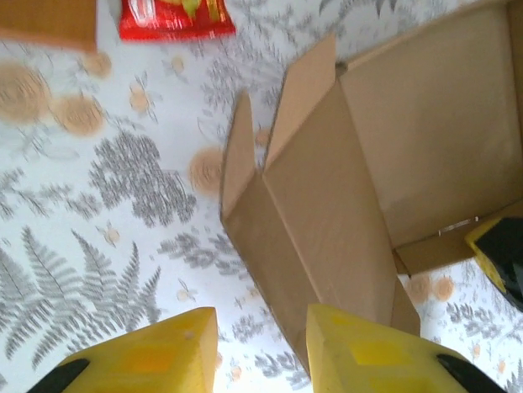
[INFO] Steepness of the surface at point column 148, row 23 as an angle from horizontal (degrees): 23 deg
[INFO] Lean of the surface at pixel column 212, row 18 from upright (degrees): 77 deg
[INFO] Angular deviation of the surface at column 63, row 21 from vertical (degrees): 89 deg
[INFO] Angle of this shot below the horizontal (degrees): 68 deg
